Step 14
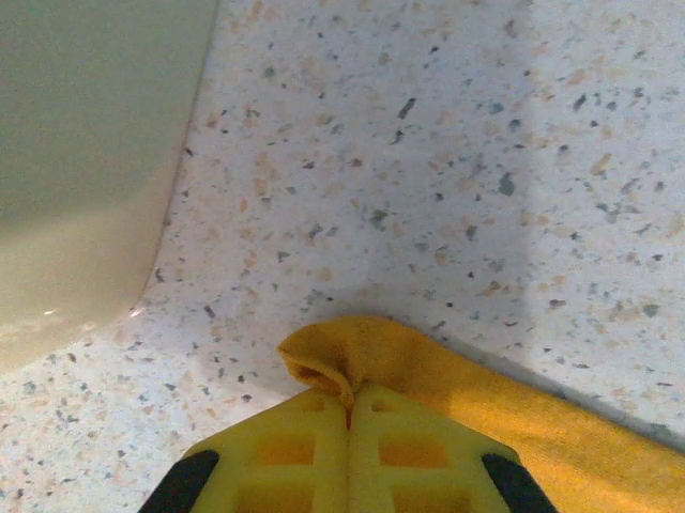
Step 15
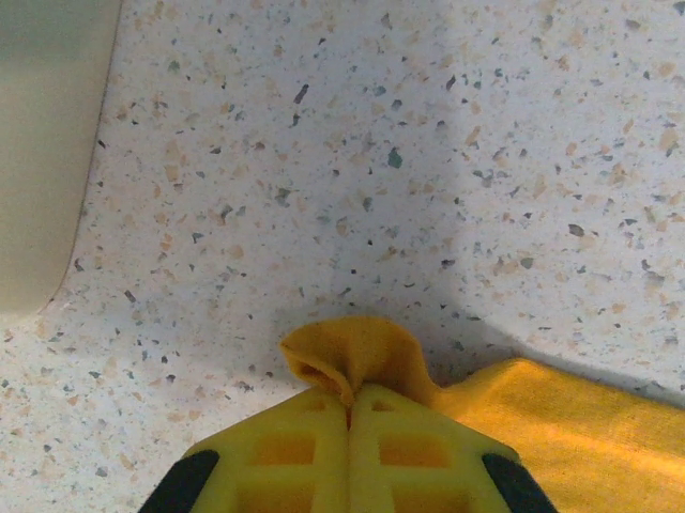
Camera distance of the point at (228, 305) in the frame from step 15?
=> about 102mm
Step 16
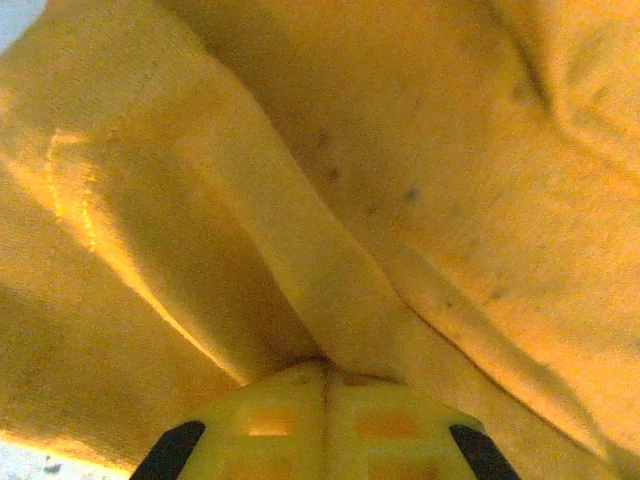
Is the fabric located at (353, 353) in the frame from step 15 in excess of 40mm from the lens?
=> yes
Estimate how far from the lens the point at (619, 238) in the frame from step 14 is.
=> about 84mm
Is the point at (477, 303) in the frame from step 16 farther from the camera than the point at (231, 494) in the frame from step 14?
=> yes
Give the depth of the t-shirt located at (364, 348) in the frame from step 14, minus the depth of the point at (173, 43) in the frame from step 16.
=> 22mm
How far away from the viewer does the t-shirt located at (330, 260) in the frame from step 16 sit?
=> about 83mm
